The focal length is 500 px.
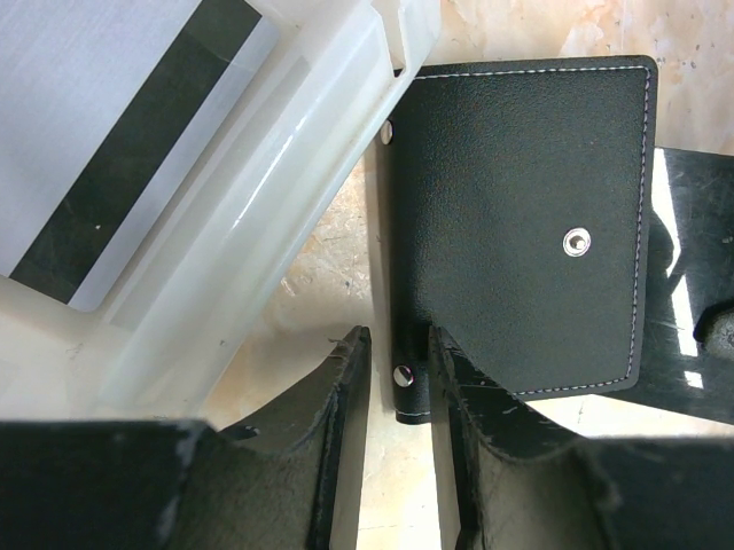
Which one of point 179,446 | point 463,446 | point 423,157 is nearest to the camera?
point 179,446

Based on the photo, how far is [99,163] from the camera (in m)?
0.118

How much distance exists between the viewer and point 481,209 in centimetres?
14.2

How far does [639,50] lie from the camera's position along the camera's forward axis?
18.4 cm

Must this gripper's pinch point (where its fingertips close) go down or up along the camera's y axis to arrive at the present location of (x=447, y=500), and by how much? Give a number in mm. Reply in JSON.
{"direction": "down", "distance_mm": 30}

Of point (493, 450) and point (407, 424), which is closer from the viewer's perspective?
point (493, 450)

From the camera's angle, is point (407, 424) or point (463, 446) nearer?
point (463, 446)

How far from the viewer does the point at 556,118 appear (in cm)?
13.9

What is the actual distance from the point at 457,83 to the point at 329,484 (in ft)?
0.350

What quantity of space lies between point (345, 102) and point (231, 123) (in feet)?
0.139

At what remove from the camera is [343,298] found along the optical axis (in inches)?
5.89

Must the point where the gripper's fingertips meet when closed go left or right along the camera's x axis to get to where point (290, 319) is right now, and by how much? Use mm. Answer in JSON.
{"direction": "left", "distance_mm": 31}

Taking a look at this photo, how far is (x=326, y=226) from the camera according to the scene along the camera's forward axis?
0.475 feet

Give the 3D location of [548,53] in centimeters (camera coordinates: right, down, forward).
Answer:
(6.3, -7.7, 16.7)

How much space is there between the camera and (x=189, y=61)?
0.122 metres

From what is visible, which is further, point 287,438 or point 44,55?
point 44,55

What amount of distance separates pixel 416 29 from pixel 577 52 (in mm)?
96

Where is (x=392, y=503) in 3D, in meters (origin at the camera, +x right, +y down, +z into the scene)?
(0.009, 0.077, 0.167)

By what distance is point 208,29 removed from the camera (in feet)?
0.402

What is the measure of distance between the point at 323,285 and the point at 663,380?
11.7 cm

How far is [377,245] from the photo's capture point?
0.498 feet

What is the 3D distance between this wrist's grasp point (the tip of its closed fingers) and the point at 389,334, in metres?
0.005

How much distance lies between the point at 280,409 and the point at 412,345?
6.8 cm

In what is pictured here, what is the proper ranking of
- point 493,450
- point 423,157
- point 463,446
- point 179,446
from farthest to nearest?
point 423,157
point 463,446
point 493,450
point 179,446

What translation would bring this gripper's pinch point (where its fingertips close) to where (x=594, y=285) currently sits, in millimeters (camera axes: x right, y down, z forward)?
(61, -16, 0)

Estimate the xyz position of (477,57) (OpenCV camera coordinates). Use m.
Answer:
(0.036, -0.070, 0.157)
